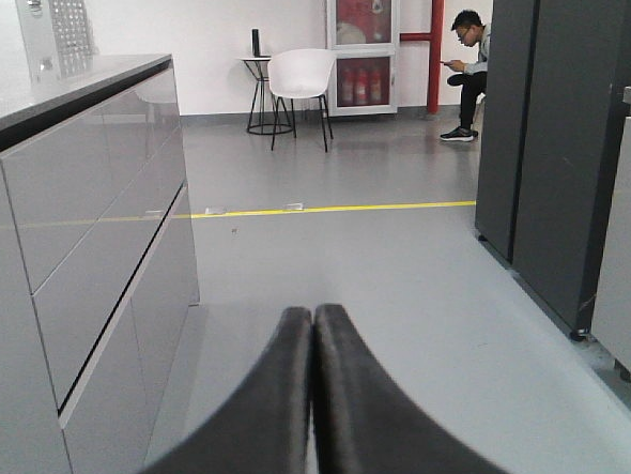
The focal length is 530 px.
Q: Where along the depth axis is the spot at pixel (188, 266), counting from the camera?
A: 1.680 meters
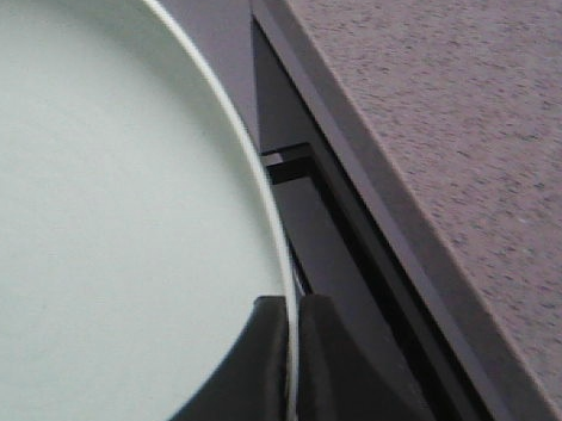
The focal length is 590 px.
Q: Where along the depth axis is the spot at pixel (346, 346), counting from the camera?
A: 0.094 meters
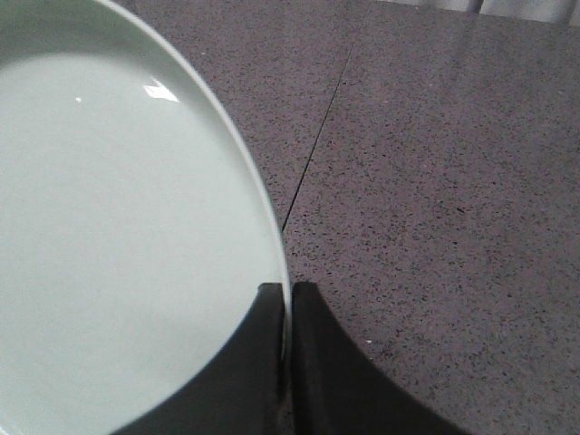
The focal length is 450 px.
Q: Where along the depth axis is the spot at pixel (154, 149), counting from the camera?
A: 0.142 meters
